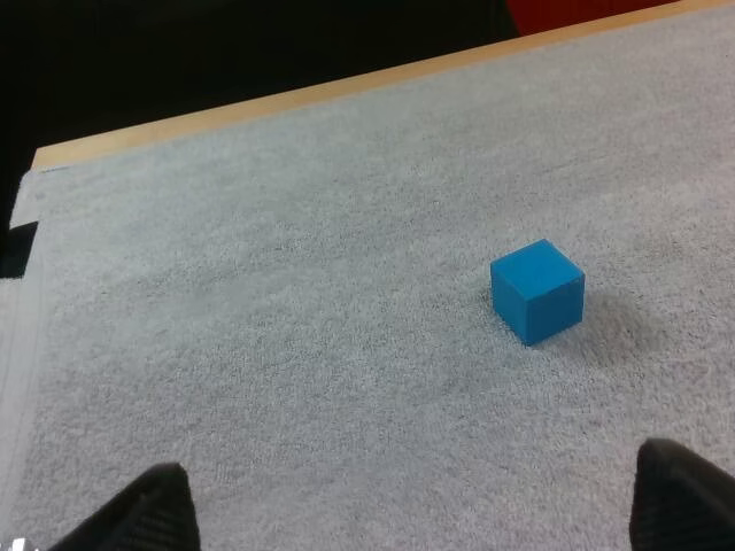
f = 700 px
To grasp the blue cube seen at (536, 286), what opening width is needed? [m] 0.058 m
